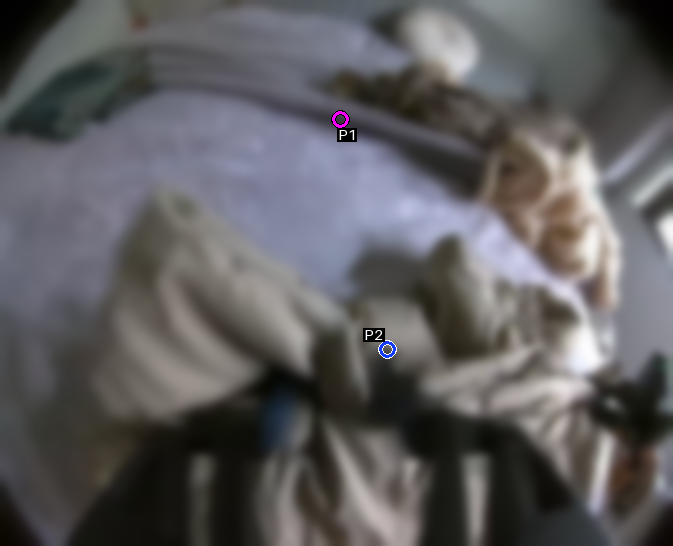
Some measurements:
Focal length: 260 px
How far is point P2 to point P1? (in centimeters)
~33.3 cm.
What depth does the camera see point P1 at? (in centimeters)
~32.6 cm.
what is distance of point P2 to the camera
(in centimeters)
~15.0 cm.
